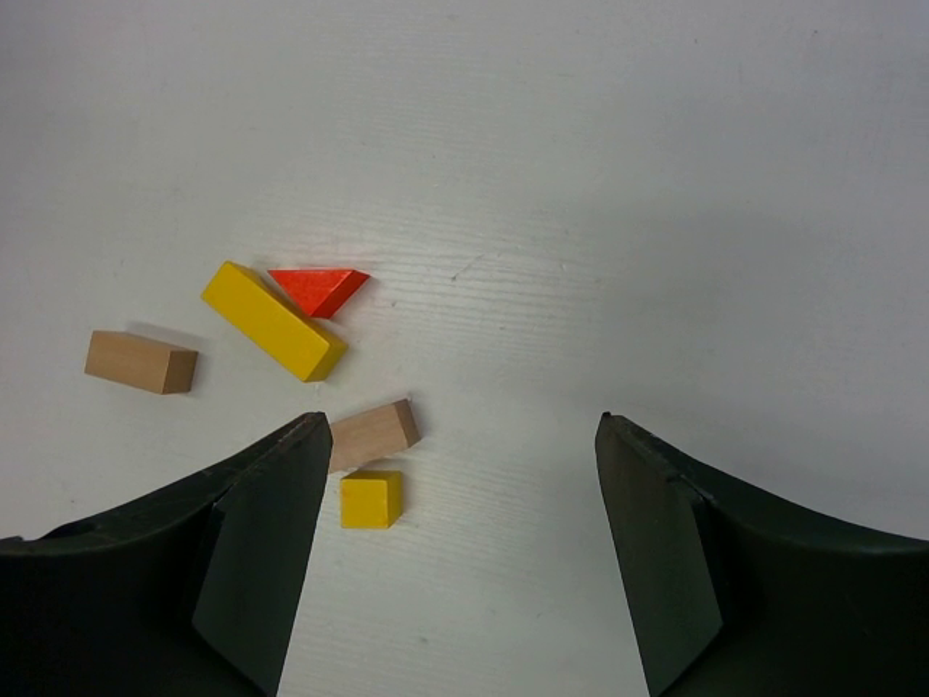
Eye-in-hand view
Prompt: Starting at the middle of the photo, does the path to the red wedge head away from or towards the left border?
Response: towards

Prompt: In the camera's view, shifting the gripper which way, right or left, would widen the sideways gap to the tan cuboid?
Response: right

